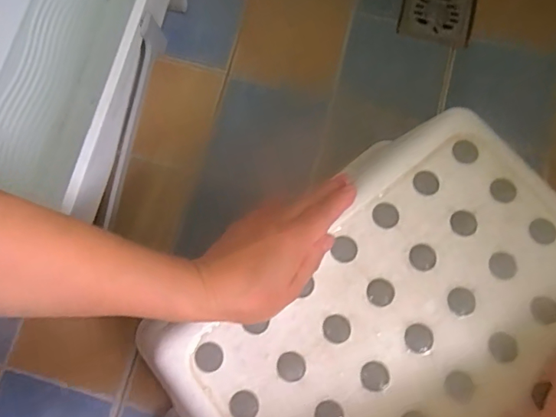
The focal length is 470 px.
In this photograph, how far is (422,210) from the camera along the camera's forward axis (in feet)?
1.24

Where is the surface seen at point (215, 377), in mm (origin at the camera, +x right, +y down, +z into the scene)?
(-46, 122, 337)

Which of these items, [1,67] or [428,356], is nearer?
[428,356]

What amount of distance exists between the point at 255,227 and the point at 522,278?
20.5 cm

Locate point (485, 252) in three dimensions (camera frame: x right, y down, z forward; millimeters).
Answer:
(157, 33, 371)

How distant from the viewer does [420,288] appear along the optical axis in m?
0.36

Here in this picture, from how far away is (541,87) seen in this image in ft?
2.21

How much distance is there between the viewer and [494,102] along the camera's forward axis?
663 mm

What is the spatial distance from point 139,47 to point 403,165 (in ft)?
0.98

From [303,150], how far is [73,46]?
1.122ft

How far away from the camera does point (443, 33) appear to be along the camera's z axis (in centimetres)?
68.9

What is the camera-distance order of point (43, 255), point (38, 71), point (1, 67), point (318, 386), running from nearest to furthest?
point (43, 255)
point (318, 386)
point (1, 67)
point (38, 71)

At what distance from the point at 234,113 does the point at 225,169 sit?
0.08m

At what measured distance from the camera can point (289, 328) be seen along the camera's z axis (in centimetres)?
34.9

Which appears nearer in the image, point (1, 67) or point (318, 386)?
point (318, 386)

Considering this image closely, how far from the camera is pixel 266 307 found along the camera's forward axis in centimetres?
32.1

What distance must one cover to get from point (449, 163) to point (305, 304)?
16.1cm

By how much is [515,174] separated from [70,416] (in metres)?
0.54

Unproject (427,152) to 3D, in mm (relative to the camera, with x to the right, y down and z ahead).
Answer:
(119, -45, 387)

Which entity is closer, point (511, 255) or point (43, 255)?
point (43, 255)

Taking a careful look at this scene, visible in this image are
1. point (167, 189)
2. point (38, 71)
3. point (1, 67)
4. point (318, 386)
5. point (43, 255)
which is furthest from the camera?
point (167, 189)

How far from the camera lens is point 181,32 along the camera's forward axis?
66.2 centimetres

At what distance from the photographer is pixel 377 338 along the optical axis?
1.152ft
